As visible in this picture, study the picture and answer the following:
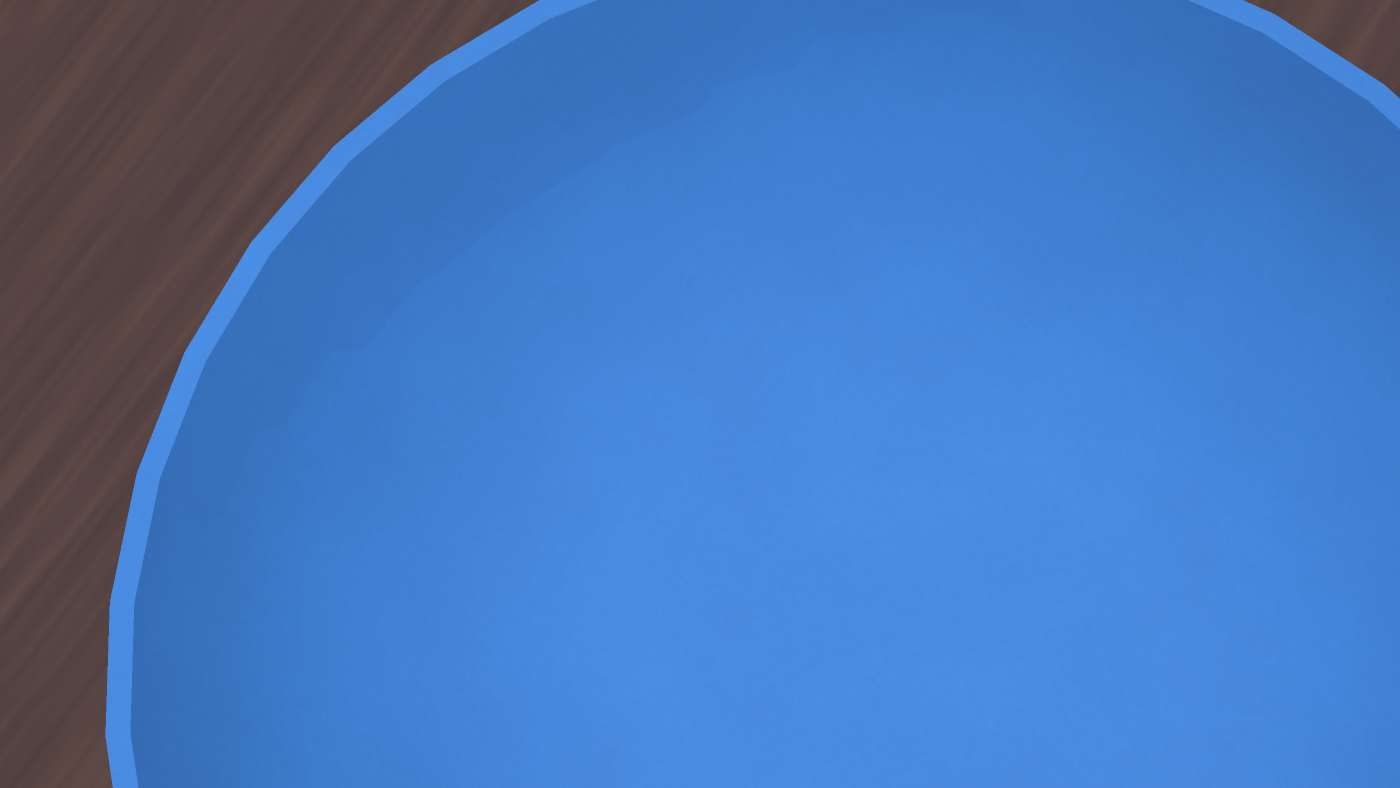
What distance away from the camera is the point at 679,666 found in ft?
1.157

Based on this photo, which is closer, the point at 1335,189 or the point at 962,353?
the point at 1335,189

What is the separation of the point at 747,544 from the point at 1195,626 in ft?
0.205

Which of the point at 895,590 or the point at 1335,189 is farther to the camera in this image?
the point at 895,590

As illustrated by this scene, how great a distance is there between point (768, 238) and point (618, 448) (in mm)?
36

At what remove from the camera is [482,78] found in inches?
12.90

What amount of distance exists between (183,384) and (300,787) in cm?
5.5

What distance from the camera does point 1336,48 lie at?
379mm

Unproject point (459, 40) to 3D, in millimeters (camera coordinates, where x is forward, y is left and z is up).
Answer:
(388, 37, 54)

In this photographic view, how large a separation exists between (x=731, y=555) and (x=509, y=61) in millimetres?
77

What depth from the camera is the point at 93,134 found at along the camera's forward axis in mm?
387

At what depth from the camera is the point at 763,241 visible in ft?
1.172

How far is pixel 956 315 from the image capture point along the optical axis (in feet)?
1.180

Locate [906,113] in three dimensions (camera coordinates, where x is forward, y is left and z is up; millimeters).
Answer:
(348, -28, 38)

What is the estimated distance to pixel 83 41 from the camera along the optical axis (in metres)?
0.392

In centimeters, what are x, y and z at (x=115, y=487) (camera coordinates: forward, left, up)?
(37.0, 8.5, -1.4)

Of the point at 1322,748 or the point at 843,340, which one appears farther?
the point at 843,340

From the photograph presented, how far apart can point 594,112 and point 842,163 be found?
3.6 cm

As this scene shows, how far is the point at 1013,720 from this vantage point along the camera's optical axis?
0.348 meters

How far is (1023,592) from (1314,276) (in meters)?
0.058

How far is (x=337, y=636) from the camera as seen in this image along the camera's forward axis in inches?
13.31
